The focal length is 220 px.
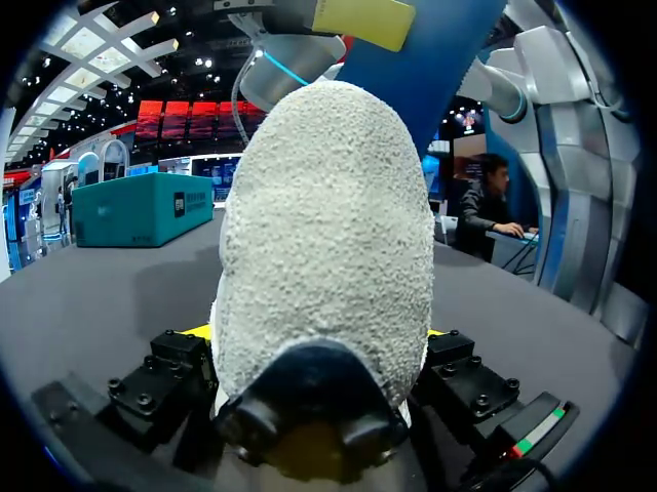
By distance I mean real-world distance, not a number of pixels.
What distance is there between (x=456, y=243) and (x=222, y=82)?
5.866 meters

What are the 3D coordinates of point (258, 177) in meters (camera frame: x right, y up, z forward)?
(-0.017, 0.018, 0.053)

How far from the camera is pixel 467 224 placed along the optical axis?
3.704ft

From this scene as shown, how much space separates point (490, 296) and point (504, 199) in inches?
57.69

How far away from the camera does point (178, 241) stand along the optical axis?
37.6 centimetres

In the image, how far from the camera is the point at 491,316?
157mm

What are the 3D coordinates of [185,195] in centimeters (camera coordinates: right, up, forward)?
(-32.1, 11.9, 43.1)

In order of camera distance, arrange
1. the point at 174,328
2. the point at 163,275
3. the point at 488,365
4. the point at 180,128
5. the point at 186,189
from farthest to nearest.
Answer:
the point at 180,128, the point at 186,189, the point at 163,275, the point at 174,328, the point at 488,365

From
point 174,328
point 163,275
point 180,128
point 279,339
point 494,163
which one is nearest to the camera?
point 279,339

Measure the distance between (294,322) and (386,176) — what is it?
43 millimetres

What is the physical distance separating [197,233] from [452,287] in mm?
516

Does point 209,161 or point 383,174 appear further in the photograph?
point 209,161

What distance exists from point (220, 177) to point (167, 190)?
5.157 metres

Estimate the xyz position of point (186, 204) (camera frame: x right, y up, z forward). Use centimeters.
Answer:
(-32.3, 9.8, 44.1)

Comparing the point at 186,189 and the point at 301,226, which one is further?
the point at 186,189

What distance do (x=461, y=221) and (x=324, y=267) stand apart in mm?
1480

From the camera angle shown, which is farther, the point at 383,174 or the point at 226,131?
the point at 226,131

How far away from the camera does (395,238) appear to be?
0.052m

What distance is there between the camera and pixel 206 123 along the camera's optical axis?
428.7 cm

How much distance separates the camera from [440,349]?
0.207ft

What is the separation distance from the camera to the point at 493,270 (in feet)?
0.940

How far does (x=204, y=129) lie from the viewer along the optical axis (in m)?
4.317

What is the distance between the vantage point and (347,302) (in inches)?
1.91
